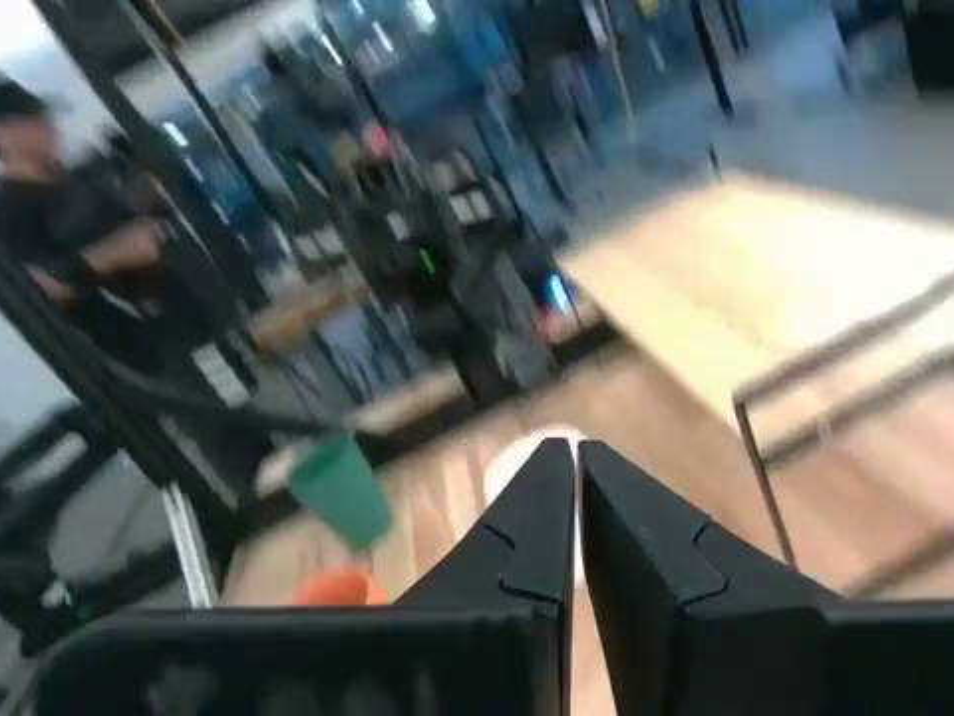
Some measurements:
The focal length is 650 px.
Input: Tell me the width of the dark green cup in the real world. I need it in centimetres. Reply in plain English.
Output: Around 6.4 cm across.
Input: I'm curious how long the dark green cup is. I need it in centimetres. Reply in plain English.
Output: Somewhere around 11.4 cm.
